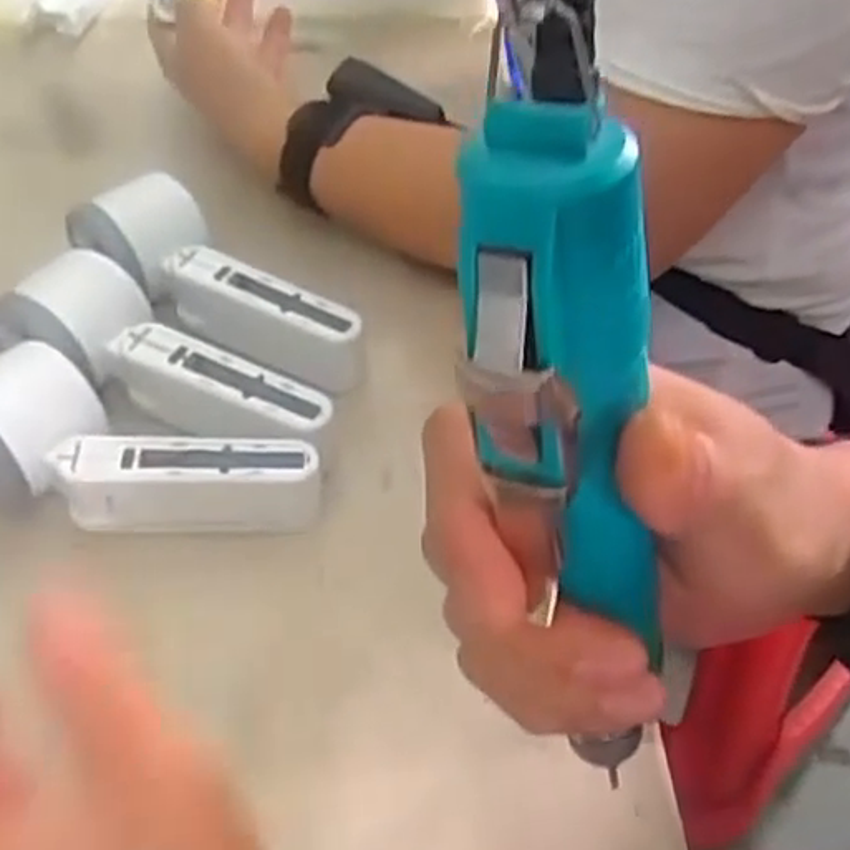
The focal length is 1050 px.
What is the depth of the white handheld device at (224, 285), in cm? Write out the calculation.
Edge pixels: (99, 194), (358, 382)
Real size parallel to the image plane ≈ 15.8 cm
Apparent size = √((358 − 99)² + (382 − 194)²) = 320 px
Depth = focal length × real size / apparent size = 1050 × 15.8 / 320 = 51.8 cm
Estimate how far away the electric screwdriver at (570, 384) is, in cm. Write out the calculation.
Edge pixels: (548, 102), (566, 601)
Real size parallel to the image plane ≈ 10.6 cm
Apparent size = √((566 − 548)² + (601 − 102)²) = 499 px
Depth = focal length × real size / apparent size = 1050 × 10.6 / 499 = 22.3 cm
